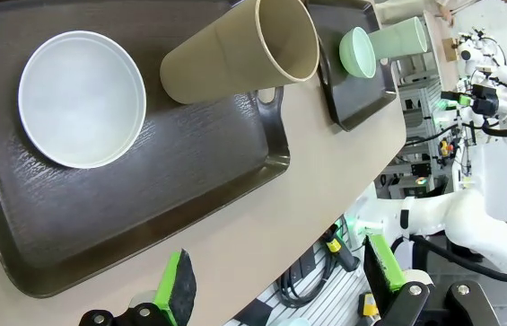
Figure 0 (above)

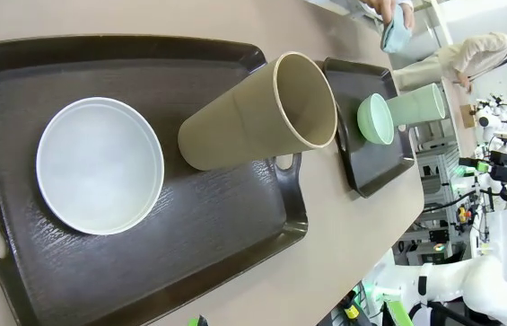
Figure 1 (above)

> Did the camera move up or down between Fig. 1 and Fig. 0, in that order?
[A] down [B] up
[A]
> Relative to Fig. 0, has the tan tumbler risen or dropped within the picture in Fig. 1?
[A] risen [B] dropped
[B]
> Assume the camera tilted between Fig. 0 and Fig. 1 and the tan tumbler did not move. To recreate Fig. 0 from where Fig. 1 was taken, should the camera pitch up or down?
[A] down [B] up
[A]
